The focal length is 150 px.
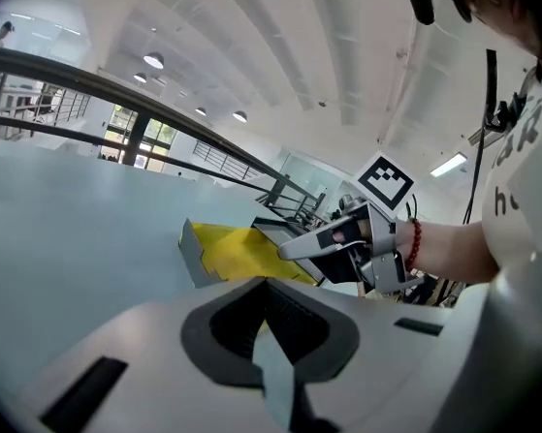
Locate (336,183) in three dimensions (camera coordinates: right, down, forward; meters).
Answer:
(2.376, -1.170, 4.957)

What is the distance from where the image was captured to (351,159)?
432.2cm

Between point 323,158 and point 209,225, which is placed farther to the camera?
point 323,158

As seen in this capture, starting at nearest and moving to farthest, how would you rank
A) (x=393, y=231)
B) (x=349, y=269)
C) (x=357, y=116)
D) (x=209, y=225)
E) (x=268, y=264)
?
(x=393, y=231)
(x=349, y=269)
(x=209, y=225)
(x=268, y=264)
(x=357, y=116)

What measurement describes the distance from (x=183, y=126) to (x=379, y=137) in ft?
17.127

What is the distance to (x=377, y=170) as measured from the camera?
145 mm

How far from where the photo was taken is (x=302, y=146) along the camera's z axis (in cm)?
480.3

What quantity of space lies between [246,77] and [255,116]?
5.349 ft

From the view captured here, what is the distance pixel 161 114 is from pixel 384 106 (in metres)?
4.315

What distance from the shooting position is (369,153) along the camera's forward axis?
13.239 feet

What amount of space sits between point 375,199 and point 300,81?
4.710 m

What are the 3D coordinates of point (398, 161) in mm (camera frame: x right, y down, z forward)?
(4010, -1671, 3576)

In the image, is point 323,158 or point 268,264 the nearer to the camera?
point 268,264

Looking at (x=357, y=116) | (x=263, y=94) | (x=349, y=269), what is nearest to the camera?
(x=349, y=269)

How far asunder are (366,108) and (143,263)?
4.721 meters

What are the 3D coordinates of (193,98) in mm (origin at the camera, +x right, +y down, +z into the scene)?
(-3054, -4685, 4358)

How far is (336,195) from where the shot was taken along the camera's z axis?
16.343 feet

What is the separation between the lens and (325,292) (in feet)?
0.269

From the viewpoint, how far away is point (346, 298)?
0.072 m

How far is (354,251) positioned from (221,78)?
19.122 feet

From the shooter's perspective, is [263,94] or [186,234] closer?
[186,234]

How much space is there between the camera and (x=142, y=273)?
0.147 meters

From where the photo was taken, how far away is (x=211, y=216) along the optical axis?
1.333 ft
